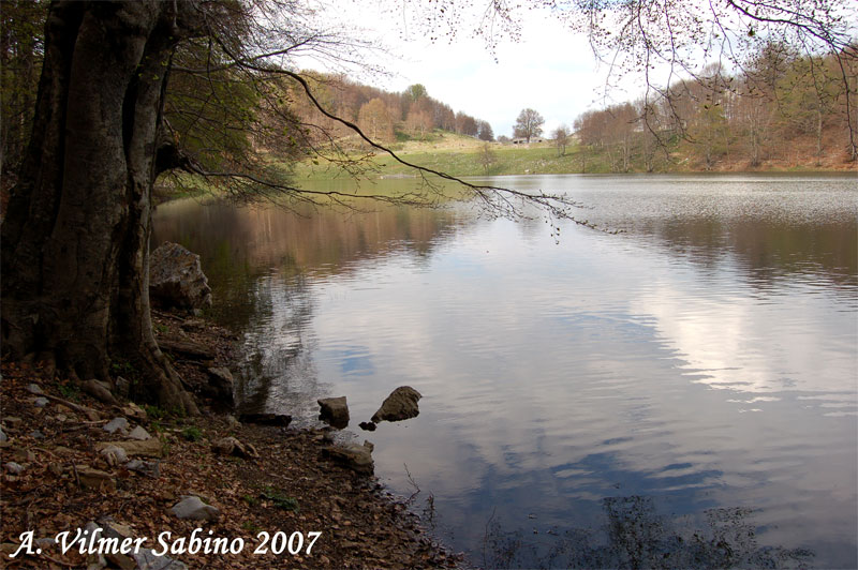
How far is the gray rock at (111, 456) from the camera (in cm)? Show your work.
Opposite edges: (99, 454), (127, 454)
True size ≈ 23.6 cm
Size in pixels = 127 − 99 = 28 px
Focal length ≈ 630 px
Distance from the camera = focal length × true size ÷ size in pixels = 630 × 23.6 ÷ 28 = 531.0 cm
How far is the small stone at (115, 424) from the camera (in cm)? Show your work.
Opposite edges: (102, 428), (128, 423)
True size ≈ 25.3 cm
Size in pixels = √((128 − 102)² + (428 − 423)²) = 26 px
Distance from the camera = focal length × true size ÷ size in pixels = 630 × 25.3 ÷ 26 = 613.0 cm
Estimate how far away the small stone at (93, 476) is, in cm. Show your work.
Opposite edges: (76, 475), (115, 482)
True size ≈ 30.1 cm
Size in pixels = √((115 − 76)² + (482 − 475)²) = 40 px
Distance from the camera = focal length × true size ÷ size in pixels = 630 × 30.1 ÷ 40 = 474.1 cm
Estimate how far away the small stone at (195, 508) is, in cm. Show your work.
Opposite edges: (171, 508), (219, 511)
True size ≈ 38.0 cm
Size in pixels = √((219 − 171)² + (511 − 508)²) = 48 px
Distance from the camera = focal length × true size ÷ size in pixels = 630 × 38.0 ÷ 48 = 498.8 cm
